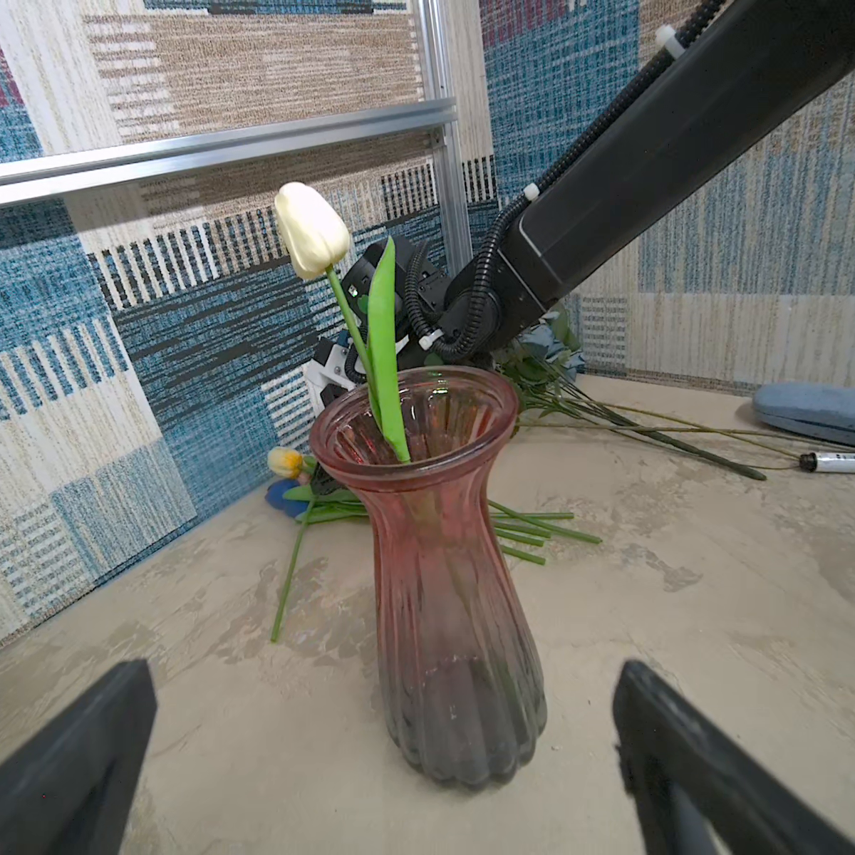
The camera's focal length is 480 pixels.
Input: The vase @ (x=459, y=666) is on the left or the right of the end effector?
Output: right
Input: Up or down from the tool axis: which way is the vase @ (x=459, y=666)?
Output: down
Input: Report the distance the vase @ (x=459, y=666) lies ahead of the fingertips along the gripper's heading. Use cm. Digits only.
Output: 11
